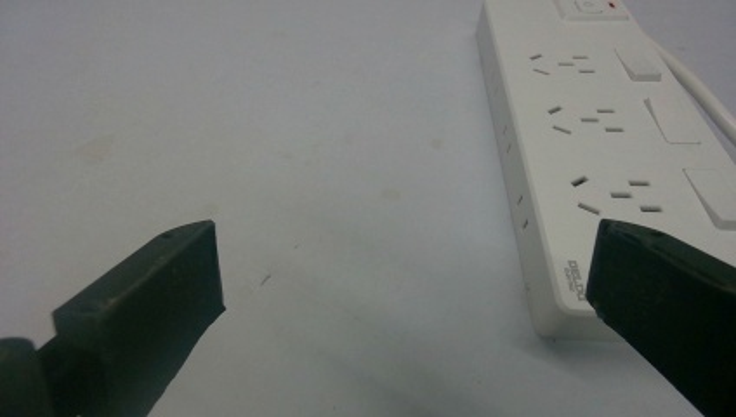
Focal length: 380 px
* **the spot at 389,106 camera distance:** 225 mm
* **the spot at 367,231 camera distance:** 174 mm
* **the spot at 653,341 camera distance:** 75 mm
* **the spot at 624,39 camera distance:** 212 mm
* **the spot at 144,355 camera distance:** 64 mm
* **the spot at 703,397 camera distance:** 66 mm
